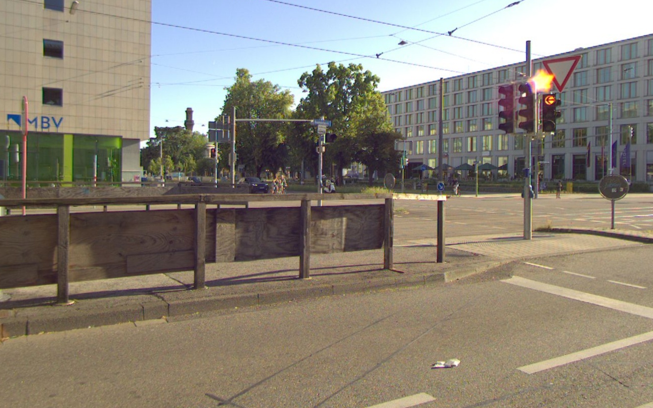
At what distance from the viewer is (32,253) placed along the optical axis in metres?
4.82

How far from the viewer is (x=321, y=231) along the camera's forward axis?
22.1 feet

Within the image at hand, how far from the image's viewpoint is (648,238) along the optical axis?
11.9 meters

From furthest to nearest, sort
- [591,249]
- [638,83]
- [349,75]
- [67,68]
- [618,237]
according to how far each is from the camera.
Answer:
1. [638,83]
2. [349,75]
3. [67,68]
4. [618,237]
5. [591,249]

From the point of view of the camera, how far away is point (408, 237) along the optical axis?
37.3ft

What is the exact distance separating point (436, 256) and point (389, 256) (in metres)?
0.82

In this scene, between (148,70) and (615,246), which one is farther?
(148,70)

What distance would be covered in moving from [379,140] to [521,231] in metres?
47.6

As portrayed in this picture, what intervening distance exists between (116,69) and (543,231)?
1336 inches

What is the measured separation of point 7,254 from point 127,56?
36.4m

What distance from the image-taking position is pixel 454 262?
7.80 metres

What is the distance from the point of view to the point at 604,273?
7904mm

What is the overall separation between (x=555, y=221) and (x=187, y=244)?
45.1 feet

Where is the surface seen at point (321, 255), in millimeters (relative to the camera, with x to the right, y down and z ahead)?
(-86, 812, 8304)

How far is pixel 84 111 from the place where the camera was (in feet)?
117

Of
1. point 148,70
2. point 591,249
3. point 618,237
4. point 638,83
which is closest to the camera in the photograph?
point 591,249

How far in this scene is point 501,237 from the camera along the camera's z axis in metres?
11.2

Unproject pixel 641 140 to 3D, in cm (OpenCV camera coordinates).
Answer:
(4789, -945, 7803)

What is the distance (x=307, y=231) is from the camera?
6510 mm

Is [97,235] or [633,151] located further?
[633,151]

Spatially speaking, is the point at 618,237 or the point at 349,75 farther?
the point at 349,75

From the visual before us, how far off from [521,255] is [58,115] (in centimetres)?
3097

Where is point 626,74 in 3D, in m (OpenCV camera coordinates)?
(46.68, -19.48, 79.15)
